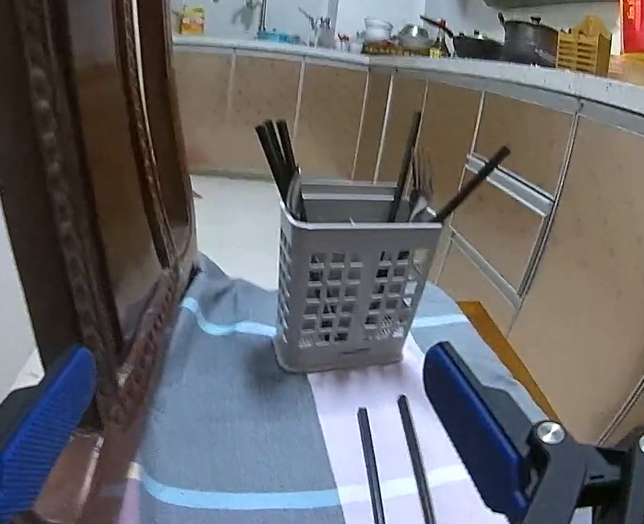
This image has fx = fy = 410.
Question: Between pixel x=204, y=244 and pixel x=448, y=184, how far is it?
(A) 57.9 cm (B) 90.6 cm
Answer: B

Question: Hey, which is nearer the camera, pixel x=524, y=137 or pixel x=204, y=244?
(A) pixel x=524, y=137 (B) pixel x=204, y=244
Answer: A

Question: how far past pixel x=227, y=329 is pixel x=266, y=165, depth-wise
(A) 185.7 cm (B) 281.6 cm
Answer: A

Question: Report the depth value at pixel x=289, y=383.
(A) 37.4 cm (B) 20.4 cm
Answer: A

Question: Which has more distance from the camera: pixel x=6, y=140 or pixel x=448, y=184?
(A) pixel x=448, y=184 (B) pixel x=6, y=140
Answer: A

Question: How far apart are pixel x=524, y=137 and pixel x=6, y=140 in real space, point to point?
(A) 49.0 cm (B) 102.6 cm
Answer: B

